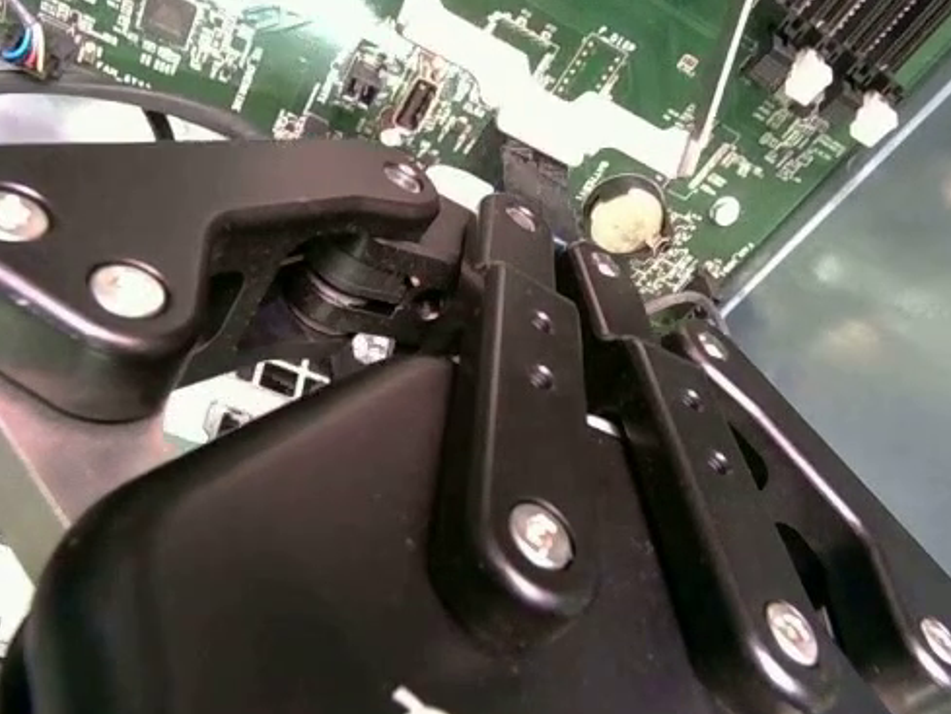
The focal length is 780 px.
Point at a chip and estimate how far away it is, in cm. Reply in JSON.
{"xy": [168, 22], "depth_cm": 17.7}
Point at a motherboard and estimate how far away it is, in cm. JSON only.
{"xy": [473, 18], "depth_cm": 17.6}
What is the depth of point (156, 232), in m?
0.083
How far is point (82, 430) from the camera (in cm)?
7.4
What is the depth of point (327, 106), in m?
0.190
